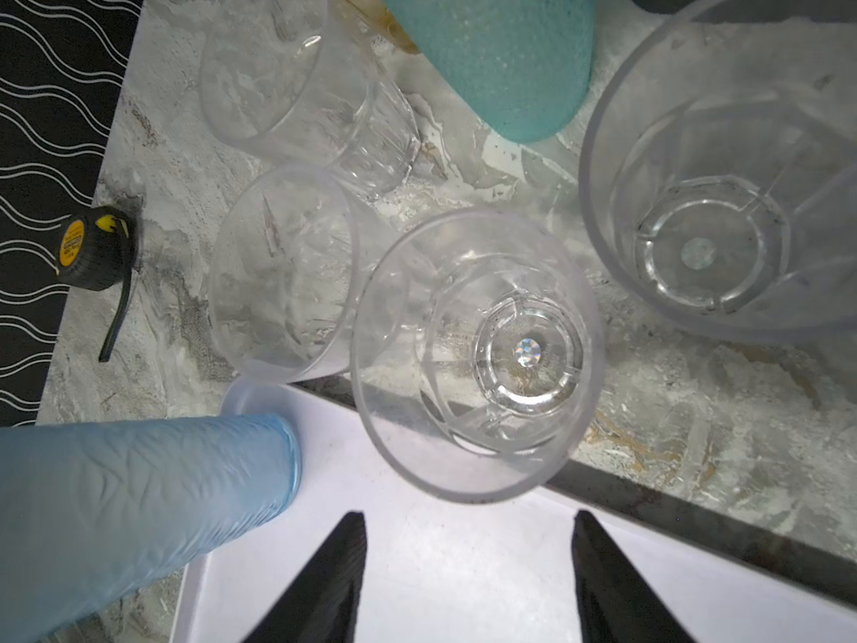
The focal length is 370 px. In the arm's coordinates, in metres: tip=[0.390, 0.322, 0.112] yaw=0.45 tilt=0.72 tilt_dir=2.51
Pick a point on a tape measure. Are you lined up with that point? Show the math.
Tape measure: pixel (93, 251)
Where the gripper would land, going straight down: (488, 519)
Error right in the image ≈ -0.393 m
Error up in the image ≈ 0.142 m
Image right, in the arm's axes = (cos(yaw), sin(yaw)) = (cos(0.45), sin(0.45)) = (0.900, 0.435)
Image up, in the arm's axes = (-sin(yaw), cos(yaw)) = (-0.435, 0.900)
Move = error right × image right + error up × image up = -0.393 × (0.900, 0.435) + 0.142 × (-0.435, 0.900) = (-0.415, -0.043) m
New position = tip + move = (0.390, 0.322) + (-0.415, -0.043) = (-0.025, 0.279) m
Distance to move = √((-0.415)² + (-0.043)²) = 0.417 m
Lined up (within 0.02 m)? 0.417 ≥ 0.02, so no
